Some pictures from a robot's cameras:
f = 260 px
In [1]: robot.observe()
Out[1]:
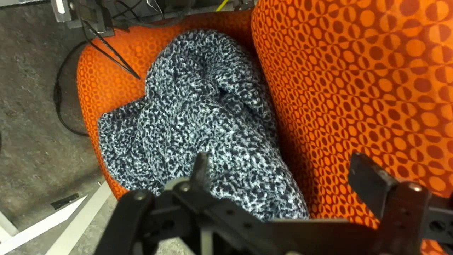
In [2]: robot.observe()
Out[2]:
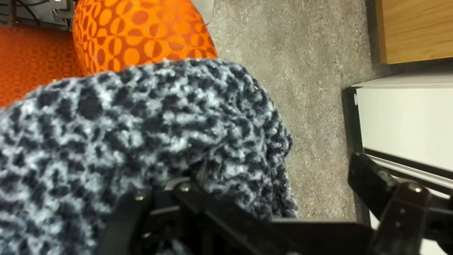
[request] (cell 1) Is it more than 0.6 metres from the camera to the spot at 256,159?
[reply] No.
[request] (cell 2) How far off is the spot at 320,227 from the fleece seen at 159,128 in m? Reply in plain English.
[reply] A string stretched from the fleece seen at 159,128 to the spot at 320,227 would measure 0.080 metres.
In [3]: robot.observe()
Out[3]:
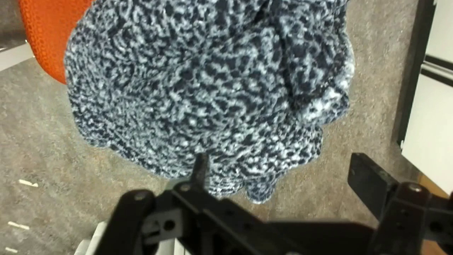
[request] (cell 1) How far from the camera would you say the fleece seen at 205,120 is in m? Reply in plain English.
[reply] The fleece seen at 205,120 appears at a camera distance of 0.427 metres.
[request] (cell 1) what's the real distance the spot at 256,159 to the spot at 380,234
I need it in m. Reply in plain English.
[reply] A string stretched from the spot at 256,159 to the spot at 380,234 would measure 0.292 metres.
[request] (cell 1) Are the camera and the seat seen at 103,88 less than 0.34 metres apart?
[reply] No.
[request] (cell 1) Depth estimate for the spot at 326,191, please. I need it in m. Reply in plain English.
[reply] Relative to the camera, the spot at 326,191 sits at a depth of 0.379 metres.
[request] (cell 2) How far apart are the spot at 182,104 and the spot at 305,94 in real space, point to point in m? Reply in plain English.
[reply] The straight-line distance between the spot at 182,104 and the spot at 305,94 is 1.218 metres.
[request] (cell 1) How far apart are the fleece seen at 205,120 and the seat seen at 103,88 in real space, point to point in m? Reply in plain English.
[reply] The estimated distance from the seat seen at 103,88 to the fleece seen at 205,120 is 0.294 metres.
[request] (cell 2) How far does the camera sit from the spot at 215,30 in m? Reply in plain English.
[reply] The picture puts the spot at 215,30 at a depth of 1.105 metres.
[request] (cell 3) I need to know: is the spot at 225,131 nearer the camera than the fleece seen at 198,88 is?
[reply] No.
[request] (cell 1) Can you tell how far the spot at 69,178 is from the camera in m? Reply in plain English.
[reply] The estimated depth of the spot at 69,178 from the camera is 1.087 metres.
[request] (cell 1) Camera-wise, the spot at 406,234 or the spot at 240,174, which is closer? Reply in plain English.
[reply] Out of the spot at 406,234 and the spot at 240,174, closest to the camera is the spot at 406,234.
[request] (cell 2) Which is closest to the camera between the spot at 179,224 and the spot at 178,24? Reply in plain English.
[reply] The spot at 179,224 and the spot at 178,24 differ in depth, and the closer of them is the spot at 179,224.
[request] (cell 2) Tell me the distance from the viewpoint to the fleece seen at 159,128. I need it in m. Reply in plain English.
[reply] The range from the camera to the fleece seen at 159,128 is 0.122 metres.
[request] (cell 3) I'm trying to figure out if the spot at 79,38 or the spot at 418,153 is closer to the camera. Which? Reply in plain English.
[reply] Between the spot at 418,153 and the spot at 79,38, the nearer to the camera turns out to be the spot at 79,38.
